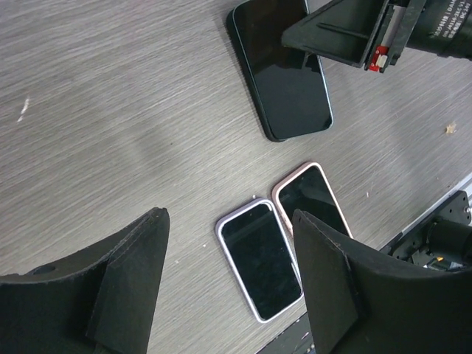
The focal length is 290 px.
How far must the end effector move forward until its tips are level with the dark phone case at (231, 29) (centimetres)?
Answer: That'd be 23.2 centimetres.
